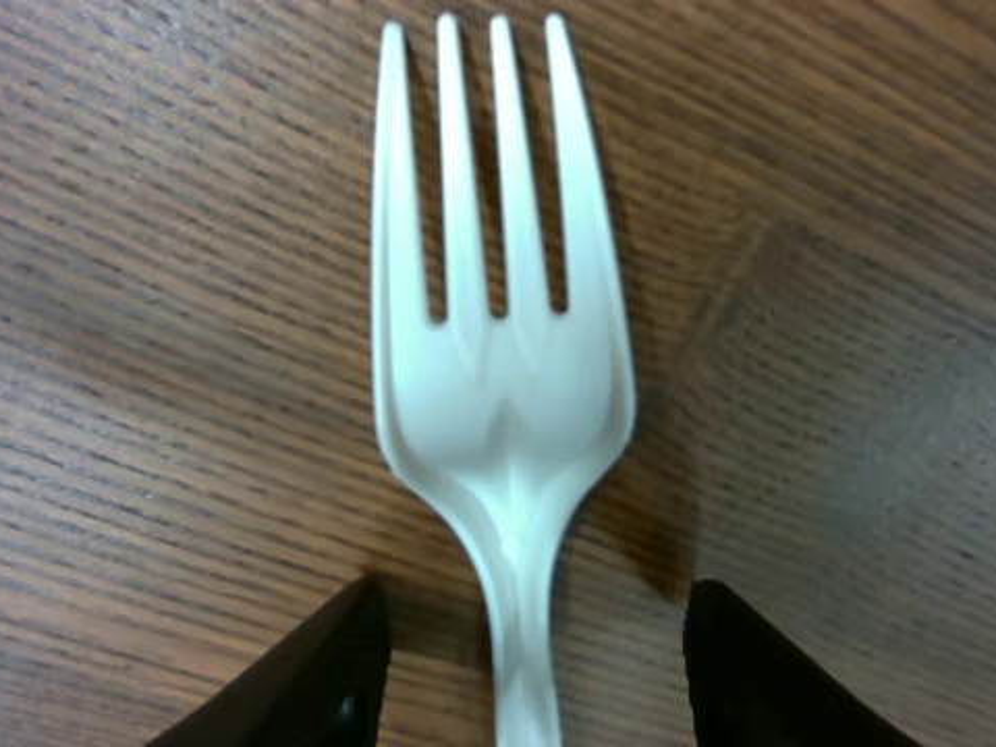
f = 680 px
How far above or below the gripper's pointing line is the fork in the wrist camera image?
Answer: Nudge it 3.3 cm up.
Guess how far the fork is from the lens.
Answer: 8.5 cm, roughly.
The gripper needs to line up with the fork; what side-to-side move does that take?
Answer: Estimate: 0.4 cm to the left.
